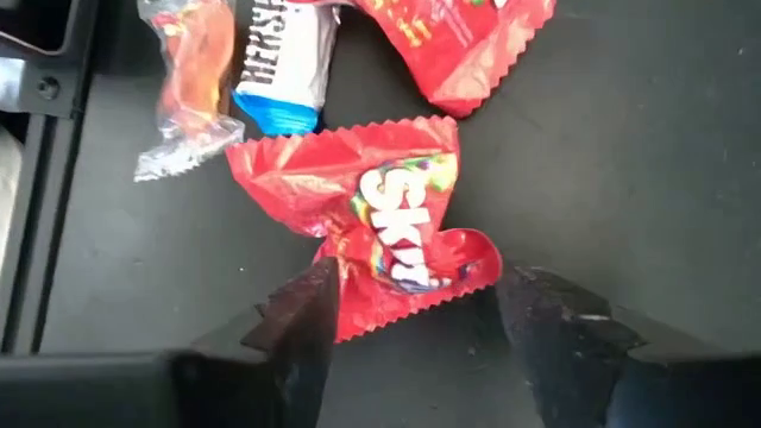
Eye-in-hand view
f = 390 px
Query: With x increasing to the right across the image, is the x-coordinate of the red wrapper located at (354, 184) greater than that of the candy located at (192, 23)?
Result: yes
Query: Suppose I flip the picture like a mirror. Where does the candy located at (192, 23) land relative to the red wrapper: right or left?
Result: right
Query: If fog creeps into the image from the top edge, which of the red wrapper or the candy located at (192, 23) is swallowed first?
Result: the candy
